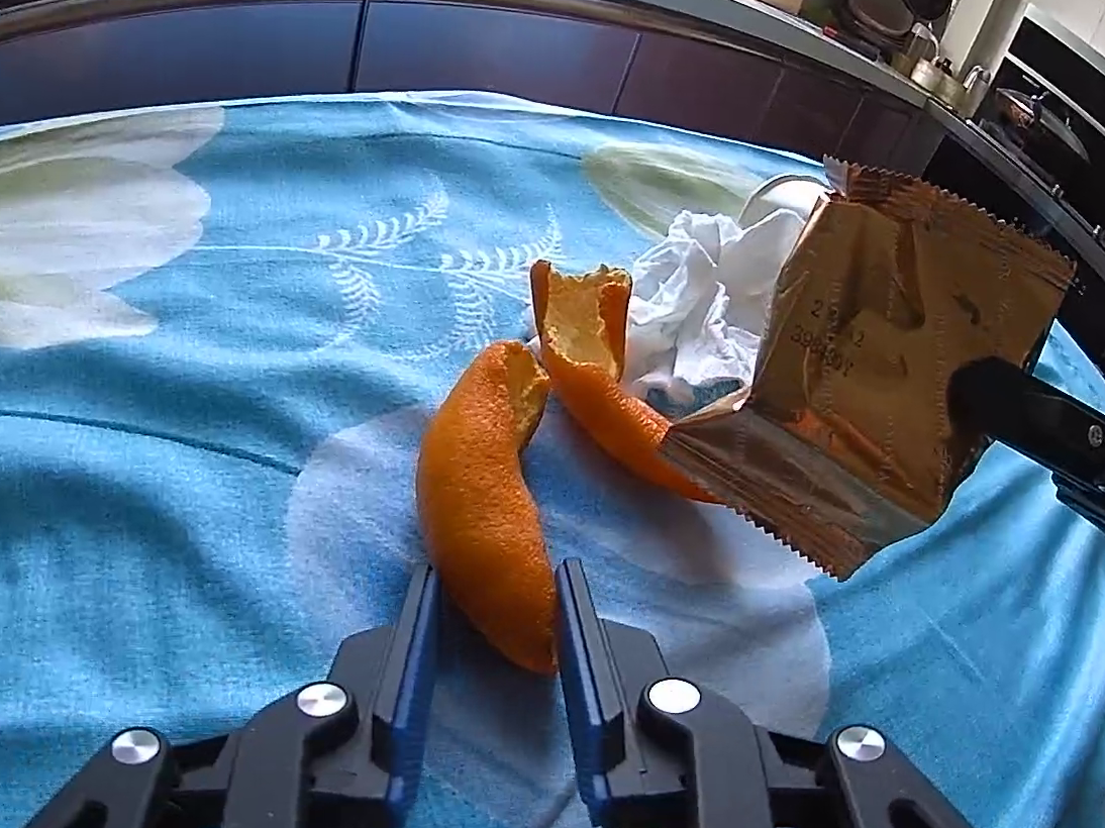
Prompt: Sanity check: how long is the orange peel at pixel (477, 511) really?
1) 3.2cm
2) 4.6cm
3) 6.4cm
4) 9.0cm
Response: 3

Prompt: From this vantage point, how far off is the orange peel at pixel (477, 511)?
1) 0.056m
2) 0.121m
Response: 2

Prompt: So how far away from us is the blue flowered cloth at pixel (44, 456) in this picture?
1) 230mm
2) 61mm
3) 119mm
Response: 3

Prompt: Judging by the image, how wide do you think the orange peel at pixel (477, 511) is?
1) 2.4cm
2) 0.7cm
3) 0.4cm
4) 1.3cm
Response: 1

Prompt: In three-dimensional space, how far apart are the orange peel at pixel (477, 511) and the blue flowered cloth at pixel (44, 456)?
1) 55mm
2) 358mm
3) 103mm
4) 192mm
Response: 3

